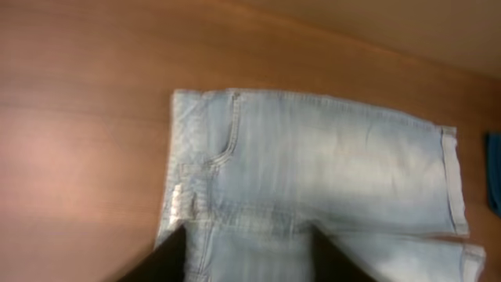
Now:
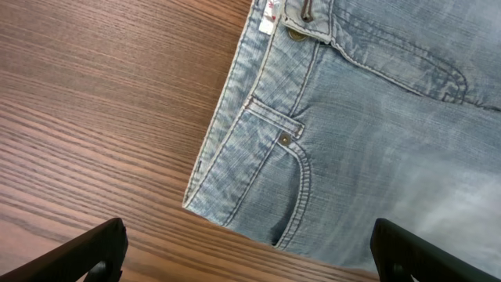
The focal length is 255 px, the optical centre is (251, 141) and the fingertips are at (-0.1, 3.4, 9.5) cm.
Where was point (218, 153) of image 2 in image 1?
out of view
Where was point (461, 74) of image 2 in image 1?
[298, 213]
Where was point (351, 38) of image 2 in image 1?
[225, 213]
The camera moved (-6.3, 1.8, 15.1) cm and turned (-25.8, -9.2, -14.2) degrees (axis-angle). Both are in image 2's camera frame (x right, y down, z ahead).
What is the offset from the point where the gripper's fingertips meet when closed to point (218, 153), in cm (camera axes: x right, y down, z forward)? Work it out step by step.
In image 1: out of view, so can't triangulate
Depth by eye ≈ 21.5 cm
Right of the camera = (x − centre x) × depth ÷ focal length = (218 − 251) × 21.5 ÷ 255 = -2.8 cm
Down from the camera = (y − centre y) × depth ÷ focal length = (153 − 141) × 21.5 ÷ 255 = 1.0 cm
Offset = (right, down, depth) − fingertips = (-2.8, 1.0, 21.5) − (-0.1, 3.4, 9.5) = (-2.7, -2.4, 12.0) cm
Is that point where the fingertips would close? no
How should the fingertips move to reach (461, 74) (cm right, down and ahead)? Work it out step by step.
In image 1: (298, 213)
Lens distortion: small
Without the rotation = (298, 213) rotated by (25.8, 9.2, 14.2) degrees = (335, 112)
Parallax in x = 335 − 461 = -126 px
Pixels from centre = 335 − 251 = 84 px
Depth = (focal length × move right − pixels from centre × move ahead) ÷ parallax = (255 × (-6.3) − 84 × 15.1) ÷ (-126) = (-1606.5 − 1268.4) ÷ (-126) = -2874.9 ÷ (-126) = 22.8 cm
Right of the camera ≈ 19.1 cm
Down from the camera ≈ -6.1 cm
Offset = (right, down, depth) − fingertips = (19.1, -6.1, 22.8) − (-0.1, 3.4, 9.5) = (19.2, -9.5, 13.3) cm
Is that point where the fingertips would close? no
